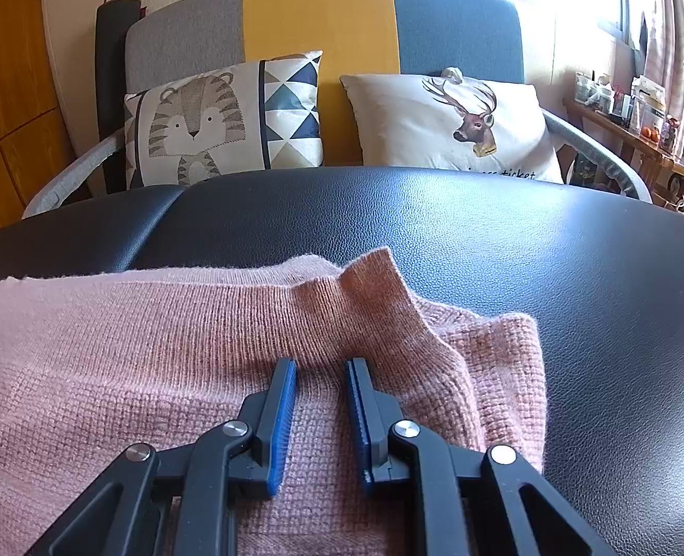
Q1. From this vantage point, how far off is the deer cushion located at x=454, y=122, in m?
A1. 0.580

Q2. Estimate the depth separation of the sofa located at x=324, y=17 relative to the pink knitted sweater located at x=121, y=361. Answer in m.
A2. 0.477

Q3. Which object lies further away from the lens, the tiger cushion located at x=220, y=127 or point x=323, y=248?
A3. tiger cushion located at x=220, y=127

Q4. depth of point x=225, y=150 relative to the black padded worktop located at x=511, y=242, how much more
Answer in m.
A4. 0.400

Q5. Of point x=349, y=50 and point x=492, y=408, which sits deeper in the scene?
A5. point x=349, y=50

